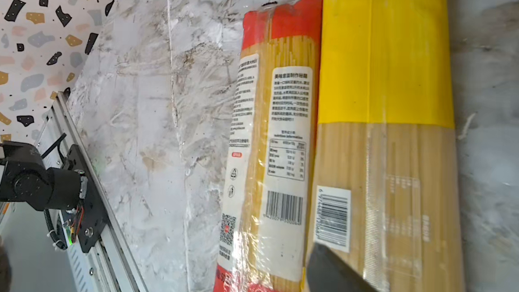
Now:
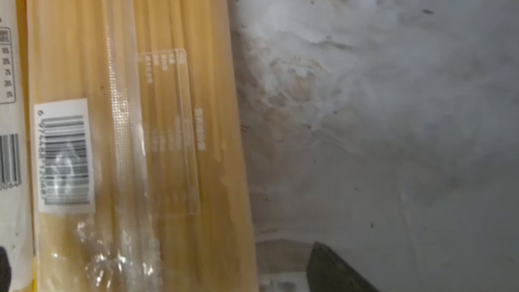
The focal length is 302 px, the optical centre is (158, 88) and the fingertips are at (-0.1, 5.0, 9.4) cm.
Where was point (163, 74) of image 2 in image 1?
[402, 189]
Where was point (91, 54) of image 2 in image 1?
[356, 168]
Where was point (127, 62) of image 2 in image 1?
[378, 178]
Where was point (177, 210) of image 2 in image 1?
[404, 270]
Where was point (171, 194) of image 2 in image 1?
[401, 260]
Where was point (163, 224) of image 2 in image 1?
[393, 275]
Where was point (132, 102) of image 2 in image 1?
[379, 199]
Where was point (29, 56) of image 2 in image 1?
[316, 159]
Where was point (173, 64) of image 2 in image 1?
[409, 186]
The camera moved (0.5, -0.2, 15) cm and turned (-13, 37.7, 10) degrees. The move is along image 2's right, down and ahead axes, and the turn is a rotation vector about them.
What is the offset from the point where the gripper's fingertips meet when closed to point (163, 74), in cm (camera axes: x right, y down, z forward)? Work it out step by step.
In image 1: (402, 189)
Lens distortion: small, but non-square pixels can throw off triangulation
Depth by eye ≈ 10.6 cm
Right of the camera = (x - centre x) · depth / focal length = (163 - 158) · 10.6 / 302 = 0.2 cm
Down from the camera = (y - centre y) · depth / focal length = (74 - 88) · 10.6 / 302 = -0.5 cm
From the fingertips = (right, down, depth) - fingertips = (0.2, -0.5, 10.6) - (-0.1, 5.0, 9.4) = (0.3, -5.5, 1.2) cm
Between the fingers? no
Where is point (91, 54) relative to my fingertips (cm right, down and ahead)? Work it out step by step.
In image 1: (356, 168)
Lens distortion: small
Corrected for the turn = (356, 168) rotated by (13, -37.7, -10) degrees = (136, 76)
Shift in x = 136 - 91 = 45 px
Pixels from centre = 136 - 158 = -22 px
Depth = (focal length · move right - pixels from centre · move ahead) / shift = (302 · 0.5 - (-22) · 15) / 45 = (151 - (-330)) / 45 = 481 / 45 = 10.7 cm
Right of the camera = (x - centre x) · depth / focal length = (91 - 158) · 10.7 / 302 = -2.4 cm
Down from the camera = (y - centre y) · depth / focal length = (54 - 88) · 10.7 / 302 = -1.2 cm
From the fingertips = (right, down, depth) - fingertips = (-2.4, -1.2, 10.7) - (-0.1, 5.0, 9.4) = (-2.3, -6.2, 1.3) cm
Between the fingers? no
